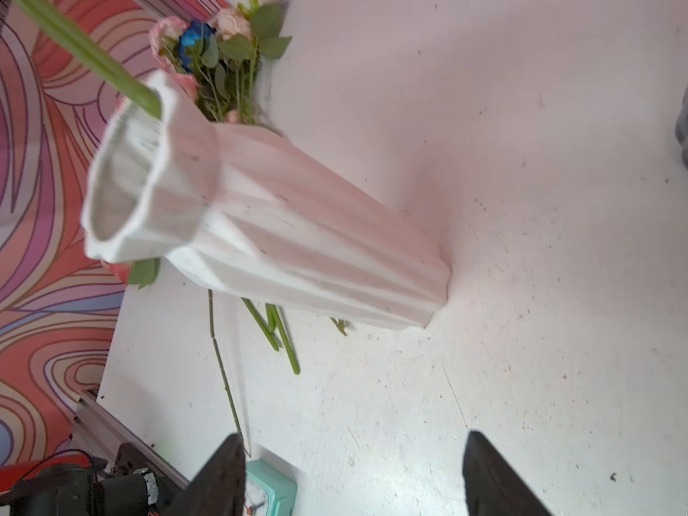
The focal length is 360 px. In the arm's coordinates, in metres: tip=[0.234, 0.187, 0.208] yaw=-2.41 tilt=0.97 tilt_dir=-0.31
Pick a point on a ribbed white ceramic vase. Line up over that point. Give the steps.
Ribbed white ceramic vase: pixel (299, 239)
Where the gripper would land: (514, 406)
Error right in the image ≈ -0.044 m
Error up in the image ≈ 0.073 m
Image right, in the arm's axes = (cos(yaw), sin(yaw)) = (cos(-2.41), sin(-2.41)) = (-0.744, -0.668)
Image up, in the arm's axes = (-sin(yaw), cos(yaw)) = (0.668, -0.744)
Move = error right · image right + error up · image up = -0.044 · (-0.744, -0.668) + 0.073 · (0.668, -0.744) = (0.082, -0.025) m
Goal = tip + move = (0.234, 0.187) + (0.082, -0.025) = (0.316, 0.162) m
Length of the move = √(0.082² + (-0.025)²) = 0.086 m
Lined up before moving (within 0.02 m)? 0.086 ≥ 0.02, so no
